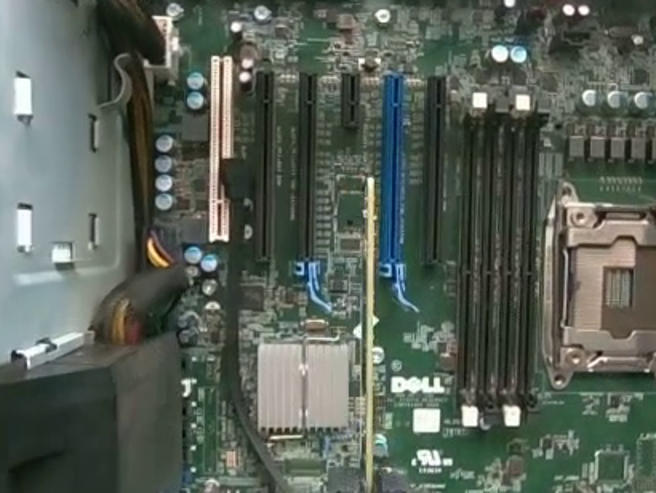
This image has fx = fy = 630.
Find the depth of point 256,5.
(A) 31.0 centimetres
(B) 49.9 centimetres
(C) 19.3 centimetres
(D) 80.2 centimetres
(A) 31.0 centimetres

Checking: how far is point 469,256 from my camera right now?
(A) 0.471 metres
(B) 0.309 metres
(B) 0.309 metres

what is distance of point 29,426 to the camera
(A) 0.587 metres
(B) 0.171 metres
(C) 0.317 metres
(B) 0.171 metres

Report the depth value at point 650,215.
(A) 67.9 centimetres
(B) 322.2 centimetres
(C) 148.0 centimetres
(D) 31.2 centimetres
(D) 31.2 centimetres

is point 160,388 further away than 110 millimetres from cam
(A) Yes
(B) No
(A) Yes

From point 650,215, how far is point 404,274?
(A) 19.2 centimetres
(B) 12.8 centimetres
(B) 12.8 centimetres

